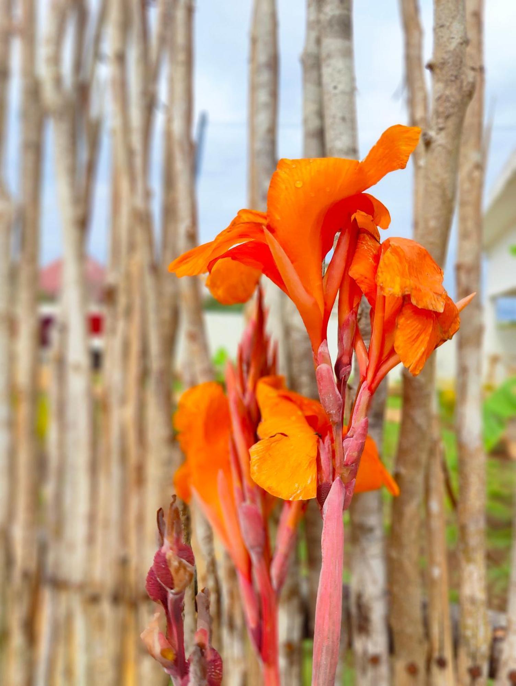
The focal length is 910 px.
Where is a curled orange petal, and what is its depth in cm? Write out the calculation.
Pixel: (204, 446)
Endpoints: (201, 384), (222, 536)
Span in pixels = √((222 − 201)² + (536 − 384)²) = 153 px
Real span ≈ 11.0 cm
Distance from the camera = focal length × real span / span in pixels = 910 × 11.0 / 153 = 65.4 cm
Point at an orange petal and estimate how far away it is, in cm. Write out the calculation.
Pixel: (306, 210)
Endpoints: (313, 159), (320, 306)
Span in pixels = √((320 − 313)² + (306 − 159)²) = 147 px
Real span ≈ 7.9 cm
Distance from the camera = focal length × real span / span in pixels = 910 × 7.9 / 147 = 48.9 cm
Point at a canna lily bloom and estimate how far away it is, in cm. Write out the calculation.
Pixel: (306, 227)
Endpoints: (220, 297), (418, 133)
Span in pixels = √((418 − 220)² + (297 − 133)²) = 257 px
Real span ≈ 14.0 cm
Distance from the camera = focal length × real span / span in pixels = 910 × 14.0 / 257 = 49.6 cm
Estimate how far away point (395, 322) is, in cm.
47.7
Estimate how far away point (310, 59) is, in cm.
74.8
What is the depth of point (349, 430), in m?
0.48
